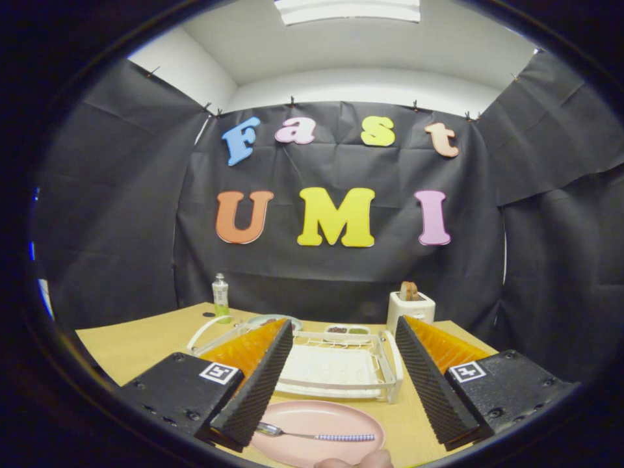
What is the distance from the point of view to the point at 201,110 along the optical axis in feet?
3.147

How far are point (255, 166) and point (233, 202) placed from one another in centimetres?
24.2

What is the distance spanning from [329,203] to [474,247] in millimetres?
767

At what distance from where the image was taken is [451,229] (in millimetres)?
852

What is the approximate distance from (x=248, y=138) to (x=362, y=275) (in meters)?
1.033

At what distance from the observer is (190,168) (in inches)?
39.61

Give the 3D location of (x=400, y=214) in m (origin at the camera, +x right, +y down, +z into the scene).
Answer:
(0.407, -0.105, 0.905)

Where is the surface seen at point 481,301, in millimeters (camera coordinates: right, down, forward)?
(835, 393, 742)

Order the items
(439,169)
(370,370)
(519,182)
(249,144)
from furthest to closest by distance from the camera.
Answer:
(249,144)
(439,169)
(519,182)
(370,370)

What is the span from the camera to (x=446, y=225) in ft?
2.816

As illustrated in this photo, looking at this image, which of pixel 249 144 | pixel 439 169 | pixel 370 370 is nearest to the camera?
pixel 370 370

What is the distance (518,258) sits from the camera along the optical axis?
0.614 metres

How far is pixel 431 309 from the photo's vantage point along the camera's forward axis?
0.492 m

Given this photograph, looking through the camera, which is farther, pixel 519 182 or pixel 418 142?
pixel 418 142

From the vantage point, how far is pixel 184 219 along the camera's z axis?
971 millimetres

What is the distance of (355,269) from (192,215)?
2.891 feet

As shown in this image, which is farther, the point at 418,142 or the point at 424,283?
the point at 418,142

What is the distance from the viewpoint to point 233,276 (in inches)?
37.06

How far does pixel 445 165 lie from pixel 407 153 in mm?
226

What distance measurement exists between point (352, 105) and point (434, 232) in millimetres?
987

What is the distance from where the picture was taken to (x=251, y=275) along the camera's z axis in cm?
93.3

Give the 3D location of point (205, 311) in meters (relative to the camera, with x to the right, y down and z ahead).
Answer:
(-0.497, 0.387, 0.790)

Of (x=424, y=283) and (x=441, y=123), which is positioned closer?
(x=424, y=283)
